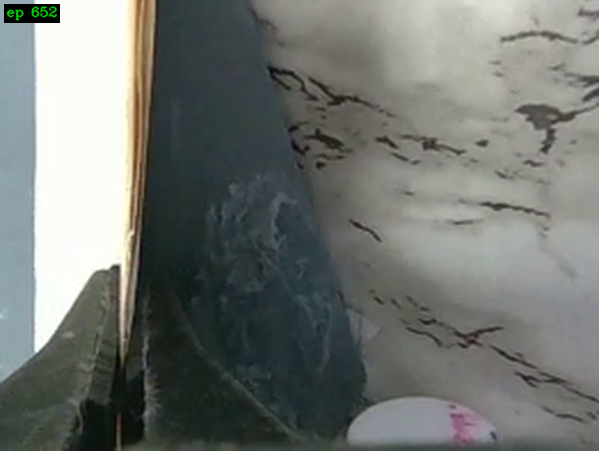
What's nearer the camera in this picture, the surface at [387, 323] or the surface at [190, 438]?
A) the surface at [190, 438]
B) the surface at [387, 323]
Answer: A
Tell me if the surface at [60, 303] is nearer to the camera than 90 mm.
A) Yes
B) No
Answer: B
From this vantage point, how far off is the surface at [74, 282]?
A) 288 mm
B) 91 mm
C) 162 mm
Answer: C
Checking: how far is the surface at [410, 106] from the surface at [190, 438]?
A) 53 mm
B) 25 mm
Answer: A
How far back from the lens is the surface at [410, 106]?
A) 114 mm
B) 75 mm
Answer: A
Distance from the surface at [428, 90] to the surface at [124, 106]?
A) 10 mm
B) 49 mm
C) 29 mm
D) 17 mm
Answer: B
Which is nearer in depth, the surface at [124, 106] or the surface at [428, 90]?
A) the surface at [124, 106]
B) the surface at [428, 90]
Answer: B
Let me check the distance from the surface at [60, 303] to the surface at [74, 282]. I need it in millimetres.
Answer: 7 mm
